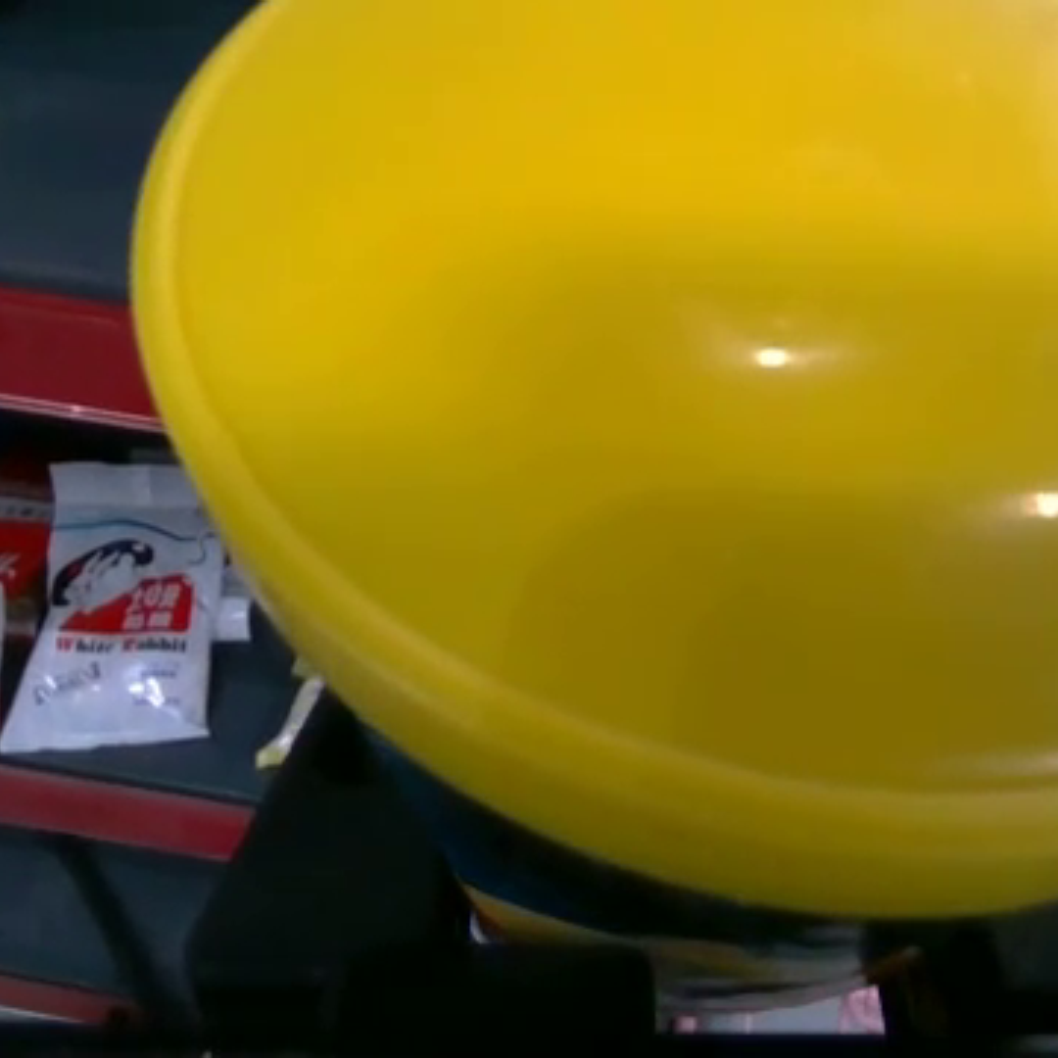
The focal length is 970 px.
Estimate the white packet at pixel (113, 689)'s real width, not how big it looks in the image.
About 11.4 cm.
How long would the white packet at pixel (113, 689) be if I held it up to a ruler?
I'd put the white packet at pixel (113, 689) at 20.9 cm.
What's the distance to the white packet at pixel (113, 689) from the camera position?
I'd say 65.3 cm.
